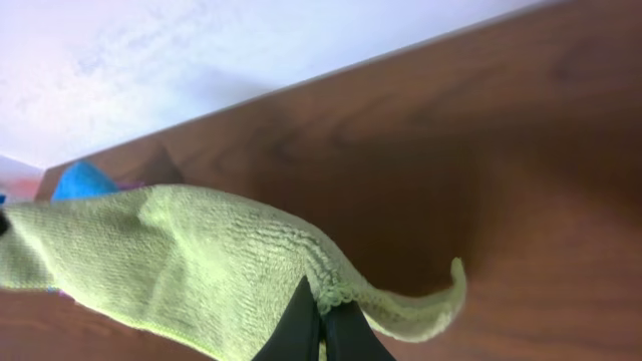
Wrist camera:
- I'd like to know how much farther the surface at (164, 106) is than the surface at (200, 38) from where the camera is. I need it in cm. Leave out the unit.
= 14
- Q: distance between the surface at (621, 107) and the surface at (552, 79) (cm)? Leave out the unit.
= 6
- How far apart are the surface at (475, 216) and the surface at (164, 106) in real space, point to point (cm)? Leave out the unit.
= 54
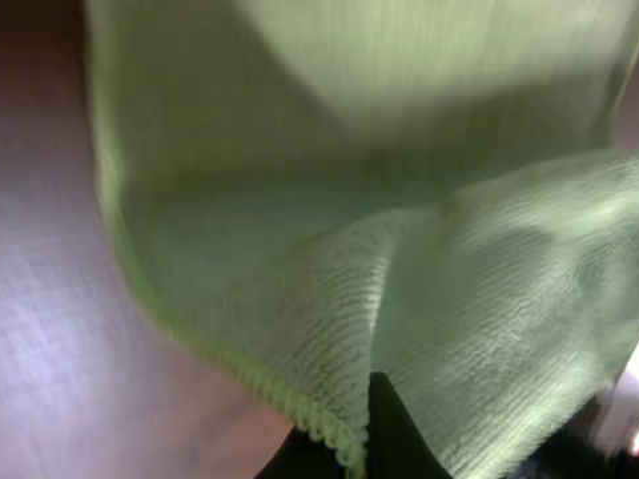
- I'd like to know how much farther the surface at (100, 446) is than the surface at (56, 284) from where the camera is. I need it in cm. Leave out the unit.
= 3
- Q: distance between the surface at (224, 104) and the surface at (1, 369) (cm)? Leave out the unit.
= 10
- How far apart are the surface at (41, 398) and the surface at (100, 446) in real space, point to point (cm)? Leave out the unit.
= 3
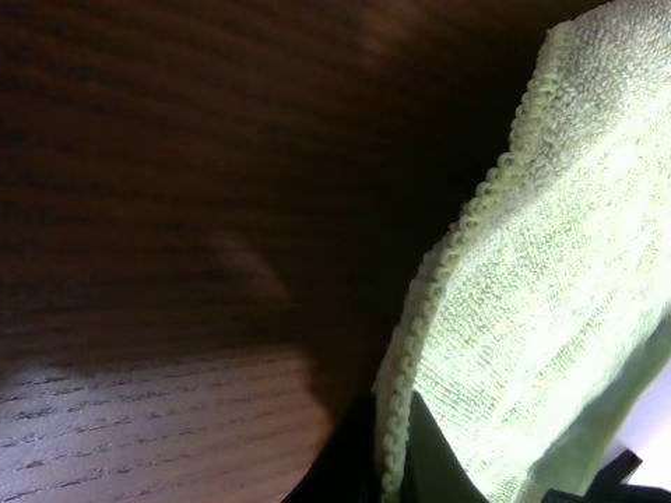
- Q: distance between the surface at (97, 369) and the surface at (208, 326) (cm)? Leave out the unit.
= 2
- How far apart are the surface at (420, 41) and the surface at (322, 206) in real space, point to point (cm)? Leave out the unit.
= 3
